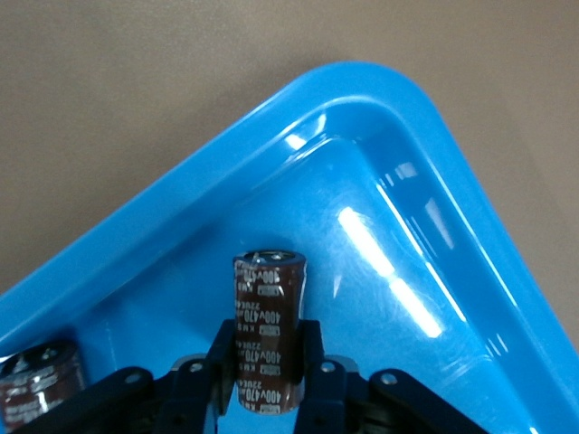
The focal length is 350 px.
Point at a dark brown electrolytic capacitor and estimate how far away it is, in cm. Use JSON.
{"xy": [269, 312], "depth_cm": 13.1}
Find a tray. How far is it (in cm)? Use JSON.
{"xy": [425, 173], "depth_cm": 12.5}
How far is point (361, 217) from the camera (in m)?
0.152
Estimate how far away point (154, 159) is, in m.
0.147
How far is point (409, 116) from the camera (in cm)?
11.8
